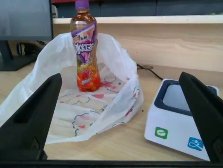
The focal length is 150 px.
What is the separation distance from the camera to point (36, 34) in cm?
60.6

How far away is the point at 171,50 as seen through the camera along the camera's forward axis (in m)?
0.559

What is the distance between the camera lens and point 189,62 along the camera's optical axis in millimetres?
552

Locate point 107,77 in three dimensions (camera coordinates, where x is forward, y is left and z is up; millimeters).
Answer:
(490, 12, 20)

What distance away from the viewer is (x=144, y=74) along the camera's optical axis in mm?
535

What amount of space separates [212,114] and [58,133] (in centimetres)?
24.8

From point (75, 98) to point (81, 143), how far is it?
0.508ft

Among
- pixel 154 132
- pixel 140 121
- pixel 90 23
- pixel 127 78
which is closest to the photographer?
pixel 154 132

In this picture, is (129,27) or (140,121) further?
(129,27)

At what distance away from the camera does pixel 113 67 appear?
458 millimetres

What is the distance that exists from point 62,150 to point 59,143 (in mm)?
16

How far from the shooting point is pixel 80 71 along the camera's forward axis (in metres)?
0.410

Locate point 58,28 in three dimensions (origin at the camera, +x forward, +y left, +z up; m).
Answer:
(0.665, 0.233, 0.243)

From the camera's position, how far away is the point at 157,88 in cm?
43.0

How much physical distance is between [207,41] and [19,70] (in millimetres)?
707

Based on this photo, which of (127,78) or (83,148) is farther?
(127,78)

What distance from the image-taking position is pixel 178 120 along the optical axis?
0.229 m

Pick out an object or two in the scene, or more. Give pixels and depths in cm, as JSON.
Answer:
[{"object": "white barcode scanner", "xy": [180, 123], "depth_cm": 22.9}, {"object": "bag", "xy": [78, 116], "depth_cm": 31.7}, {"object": "bottle", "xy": [85, 49], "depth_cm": 37.7}]
